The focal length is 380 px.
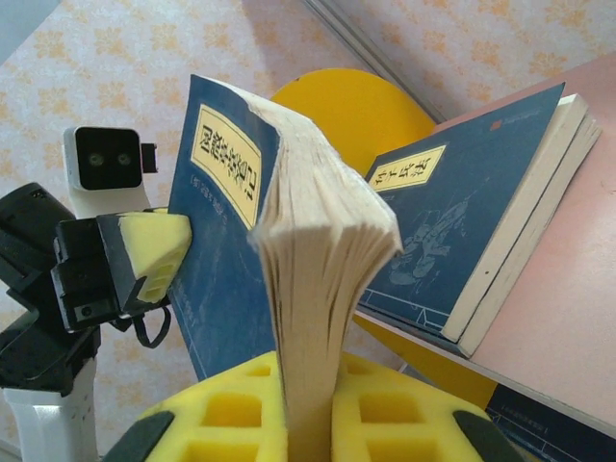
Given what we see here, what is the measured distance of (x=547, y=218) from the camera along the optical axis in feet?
0.543

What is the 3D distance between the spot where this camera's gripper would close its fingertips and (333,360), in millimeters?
32

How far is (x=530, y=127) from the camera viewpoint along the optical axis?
0.178 m

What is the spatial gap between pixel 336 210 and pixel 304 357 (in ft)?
0.082

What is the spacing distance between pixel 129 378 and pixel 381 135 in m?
0.678

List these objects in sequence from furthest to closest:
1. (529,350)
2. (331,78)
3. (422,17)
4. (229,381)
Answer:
(422,17) → (331,78) → (529,350) → (229,381)

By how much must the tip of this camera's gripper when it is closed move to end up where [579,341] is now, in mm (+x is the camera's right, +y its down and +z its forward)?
(87, 2, 28)

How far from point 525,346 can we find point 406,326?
6.0cm

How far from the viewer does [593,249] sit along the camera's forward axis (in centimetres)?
13.9

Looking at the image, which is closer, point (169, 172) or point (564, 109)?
point (564, 109)

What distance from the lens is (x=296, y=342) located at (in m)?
0.061

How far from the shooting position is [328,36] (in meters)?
0.762

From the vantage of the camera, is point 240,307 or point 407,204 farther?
point 407,204

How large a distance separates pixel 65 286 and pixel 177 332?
557mm

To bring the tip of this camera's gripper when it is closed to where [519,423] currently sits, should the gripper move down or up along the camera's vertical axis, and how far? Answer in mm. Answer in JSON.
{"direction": "down", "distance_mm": 148}

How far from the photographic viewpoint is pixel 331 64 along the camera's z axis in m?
0.768

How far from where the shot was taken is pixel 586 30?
1.517 ft

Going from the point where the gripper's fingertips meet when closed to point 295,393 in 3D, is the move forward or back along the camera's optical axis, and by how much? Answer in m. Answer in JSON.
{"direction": "back", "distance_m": 0.030}

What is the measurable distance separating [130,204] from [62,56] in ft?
1.872

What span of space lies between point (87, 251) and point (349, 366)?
21.0cm

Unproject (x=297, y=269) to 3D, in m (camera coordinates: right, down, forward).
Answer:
(-0.002, 0.007, 0.058)

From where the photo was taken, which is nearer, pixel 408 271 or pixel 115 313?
pixel 408 271

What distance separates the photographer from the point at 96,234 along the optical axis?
23.4 centimetres

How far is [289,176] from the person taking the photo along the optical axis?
0.223 ft

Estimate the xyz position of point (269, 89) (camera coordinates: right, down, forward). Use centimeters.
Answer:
(-8.3, -27.5, 74.3)

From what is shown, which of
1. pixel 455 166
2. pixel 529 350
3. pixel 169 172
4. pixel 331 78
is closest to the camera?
pixel 529 350

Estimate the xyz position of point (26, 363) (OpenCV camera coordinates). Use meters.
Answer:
(-0.234, 0.111, 0.306)
